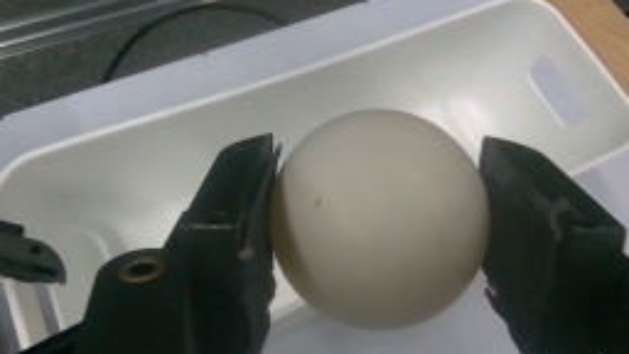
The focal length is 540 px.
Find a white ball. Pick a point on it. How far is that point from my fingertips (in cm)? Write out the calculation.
Where the fingertips would meet: pixel (365, 183), depth ≈ 11.2 cm
White ball: pixel (379, 220), depth ≈ 8.0 cm
Forward = object depth - fingertip depth = 8.0 - 11.2 = -3.2 cm
Right of the fingertips ≈ 0.0 cm
Down from the fingertips ≈ 0.4 cm
Straight-line distance = √(forward² + right² + down²) = √((-3.2)² + 0.0² + 0.4²) = 3.2 cm
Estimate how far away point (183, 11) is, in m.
1.229
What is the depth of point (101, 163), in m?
0.233
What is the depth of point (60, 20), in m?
1.149
